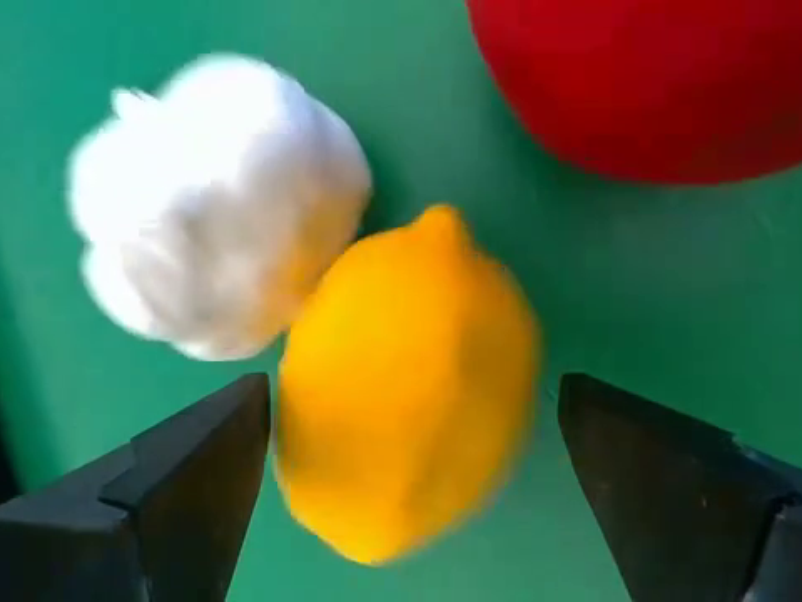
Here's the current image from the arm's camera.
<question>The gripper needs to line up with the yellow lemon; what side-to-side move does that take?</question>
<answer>4mm to the left.</answer>
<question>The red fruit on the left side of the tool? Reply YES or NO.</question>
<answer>NO.</answer>
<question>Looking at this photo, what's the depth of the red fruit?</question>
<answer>About 68mm.</answer>
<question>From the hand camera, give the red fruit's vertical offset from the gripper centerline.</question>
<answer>58mm up.</answer>
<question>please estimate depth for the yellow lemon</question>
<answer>About 88mm.</answer>
